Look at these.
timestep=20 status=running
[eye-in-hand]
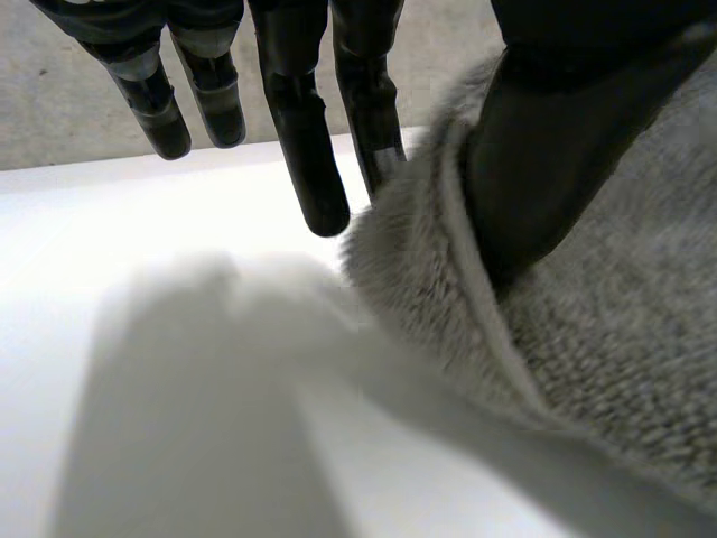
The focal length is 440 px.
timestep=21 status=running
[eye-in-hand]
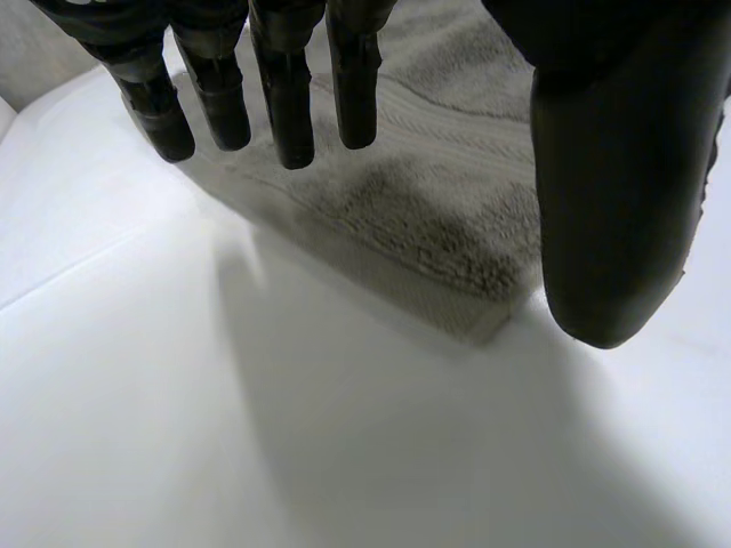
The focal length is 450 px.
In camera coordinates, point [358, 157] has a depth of 23 cm.
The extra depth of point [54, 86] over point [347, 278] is 47 cm.
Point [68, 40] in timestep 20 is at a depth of 48 cm.
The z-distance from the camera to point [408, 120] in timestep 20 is 69 cm.
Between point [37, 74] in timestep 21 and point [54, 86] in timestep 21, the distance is 2 cm.
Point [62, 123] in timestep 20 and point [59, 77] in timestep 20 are 5 cm apart.
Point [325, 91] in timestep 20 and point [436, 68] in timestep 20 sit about 19 cm from each other.
